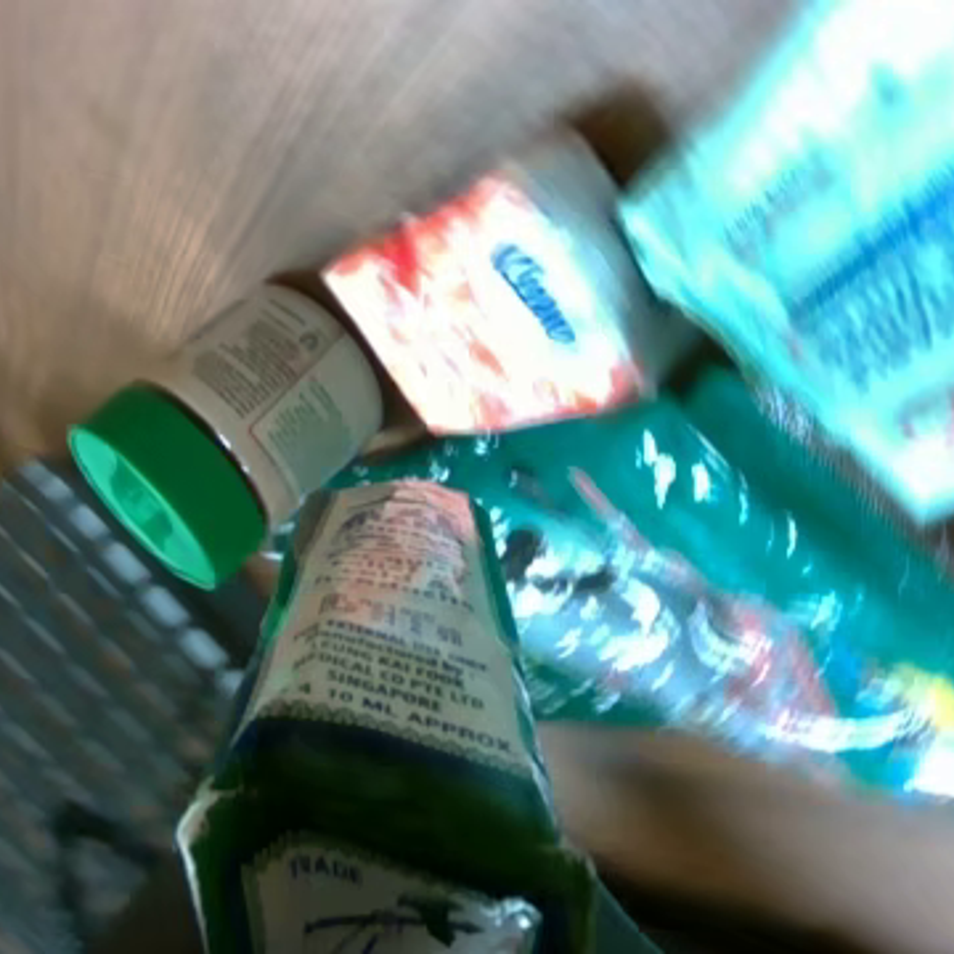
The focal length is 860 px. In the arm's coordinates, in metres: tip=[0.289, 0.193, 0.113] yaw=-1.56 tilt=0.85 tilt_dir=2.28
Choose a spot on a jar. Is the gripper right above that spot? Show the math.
Jar: at (205, 451)
Spot straight below the gripper: (776, 329)
Gap right in the image: about -0.119 m
Gap up in the image: about -0.098 m
Image right, in the arm's axes = (cos(yaw), sin(yaw)) = (cos(-1.56), sin(-1.56)) = (0.011, -1.000)
Image up, in the arm's axes = (-sin(yaw), cos(yaw)) = (1.000, 0.011)
Move = gap right * image right + gap up * image up = -0.119 * (0.011, -1.000) + (-0.098) * (1.000, 0.011) = (-0.099, 0.118) m
New position = tip + move = (0.289, 0.193) + (-0.099, 0.118) = (0.190, 0.311) m
Distance to move = sqrt((-0.099)^2 + 0.118^2) = 0.154 m
Lined up (within 0.02 m)? 0.154 >= 0.02, so no
